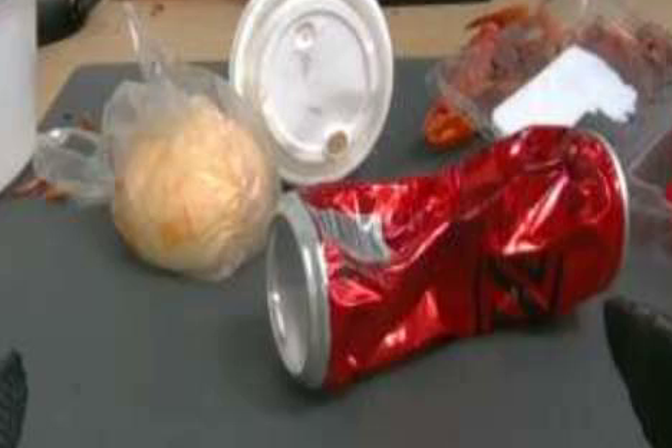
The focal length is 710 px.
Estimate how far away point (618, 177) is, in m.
0.268
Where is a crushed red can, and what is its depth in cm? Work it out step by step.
Pixel: (384, 270)
Opposite edges: (268, 301), (626, 205)
Span in pixels = sqrt((626 - 268)^2 + (301 - 205)^2) = 371 px
True span ≈ 13.9 cm
Distance = focal length * true span / span in pixels = 710 * 13.9 / 371 = 26.6 cm
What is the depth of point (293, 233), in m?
0.251
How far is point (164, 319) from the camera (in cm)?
30.5
